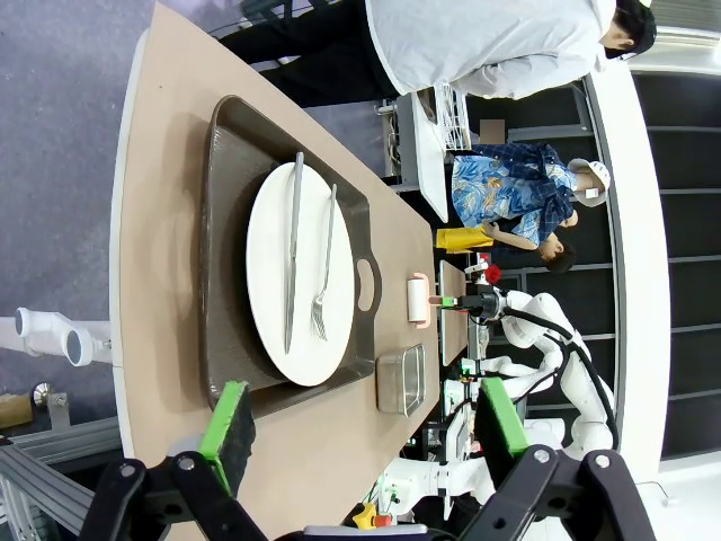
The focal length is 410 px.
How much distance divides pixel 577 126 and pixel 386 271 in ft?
15.271

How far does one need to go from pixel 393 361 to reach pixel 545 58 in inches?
37.25

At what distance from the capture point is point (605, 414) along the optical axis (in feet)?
3.187

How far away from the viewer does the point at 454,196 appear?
6.843ft

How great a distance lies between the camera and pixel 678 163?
360.3 centimetres

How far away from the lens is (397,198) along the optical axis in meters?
0.953

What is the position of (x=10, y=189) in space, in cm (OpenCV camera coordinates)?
(-89.6, -22.3, 76.4)

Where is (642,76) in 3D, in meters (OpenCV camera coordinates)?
(3.496, -2.466, 3.748)

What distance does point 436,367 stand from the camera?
1.274 metres

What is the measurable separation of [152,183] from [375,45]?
3.234 ft

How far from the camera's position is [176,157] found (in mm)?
305

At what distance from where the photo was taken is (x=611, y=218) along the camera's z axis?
3.964 meters

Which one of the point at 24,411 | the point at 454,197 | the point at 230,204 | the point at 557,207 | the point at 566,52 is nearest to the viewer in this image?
the point at 230,204

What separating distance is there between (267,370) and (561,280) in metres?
4.558

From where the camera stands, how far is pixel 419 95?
142.4 centimetres

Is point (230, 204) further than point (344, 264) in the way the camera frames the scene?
No

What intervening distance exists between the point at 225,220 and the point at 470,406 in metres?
2.353

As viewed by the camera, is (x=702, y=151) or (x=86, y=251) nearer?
(x=86, y=251)

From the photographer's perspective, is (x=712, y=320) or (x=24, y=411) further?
(x=712, y=320)

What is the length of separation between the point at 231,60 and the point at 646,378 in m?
4.827

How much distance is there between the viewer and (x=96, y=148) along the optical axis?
1028 millimetres

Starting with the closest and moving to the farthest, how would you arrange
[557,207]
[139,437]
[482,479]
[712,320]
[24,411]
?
1. [139,437]
2. [24,411]
3. [482,479]
4. [557,207]
5. [712,320]

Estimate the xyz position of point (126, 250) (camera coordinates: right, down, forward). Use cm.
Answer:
(-16.3, -1.8, 25.6)
